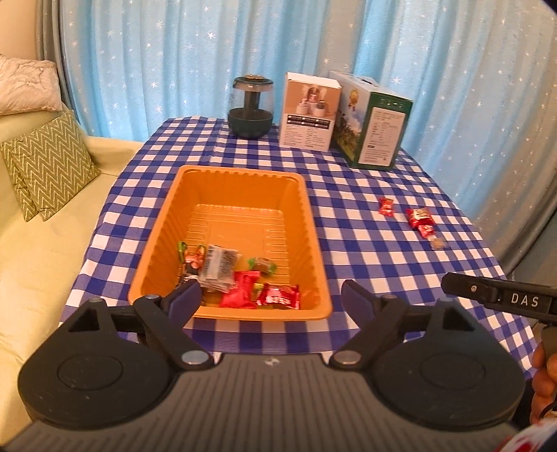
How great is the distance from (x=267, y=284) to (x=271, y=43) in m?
0.801

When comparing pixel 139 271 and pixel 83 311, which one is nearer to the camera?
pixel 83 311

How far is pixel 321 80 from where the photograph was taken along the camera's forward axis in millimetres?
578

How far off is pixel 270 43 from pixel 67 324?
0.930 meters

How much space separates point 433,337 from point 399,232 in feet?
1.466

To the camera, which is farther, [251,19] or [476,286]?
[251,19]

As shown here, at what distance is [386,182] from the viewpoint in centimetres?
57.5

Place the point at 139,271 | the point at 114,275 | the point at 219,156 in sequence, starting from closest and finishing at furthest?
the point at 139,271 → the point at 114,275 → the point at 219,156

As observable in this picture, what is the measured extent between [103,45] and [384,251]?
1.310 metres

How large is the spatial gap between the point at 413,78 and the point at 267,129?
54.0 cm

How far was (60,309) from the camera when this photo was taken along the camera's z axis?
1.845 ft

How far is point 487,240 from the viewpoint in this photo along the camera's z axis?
1017 millimetres

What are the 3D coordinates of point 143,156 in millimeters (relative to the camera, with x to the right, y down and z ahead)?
(-304, -151, 554)

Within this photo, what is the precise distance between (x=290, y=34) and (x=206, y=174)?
2.235ft

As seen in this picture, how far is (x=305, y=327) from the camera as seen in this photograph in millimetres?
303

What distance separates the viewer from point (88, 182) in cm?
96.9

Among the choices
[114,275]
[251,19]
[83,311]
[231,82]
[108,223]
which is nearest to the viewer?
[83,311]

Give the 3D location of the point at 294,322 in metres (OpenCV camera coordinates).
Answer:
(0.029, 0.129, 0.307)

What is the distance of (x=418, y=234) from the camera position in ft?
1.503

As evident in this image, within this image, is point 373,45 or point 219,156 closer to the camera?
point 219,156

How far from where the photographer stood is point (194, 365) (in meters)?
0.056

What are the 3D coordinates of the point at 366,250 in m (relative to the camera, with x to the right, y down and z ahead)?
(0.160, 0.051, 0.416)

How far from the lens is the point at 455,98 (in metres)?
0.689
